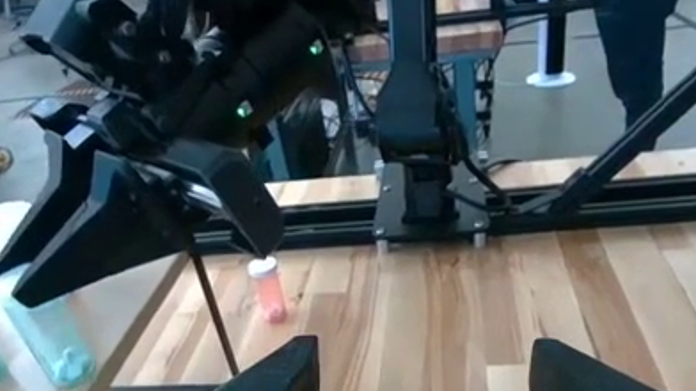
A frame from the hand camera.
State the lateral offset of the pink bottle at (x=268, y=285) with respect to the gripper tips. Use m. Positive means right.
-0.119
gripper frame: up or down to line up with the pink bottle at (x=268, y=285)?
down
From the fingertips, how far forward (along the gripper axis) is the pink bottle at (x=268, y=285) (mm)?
404
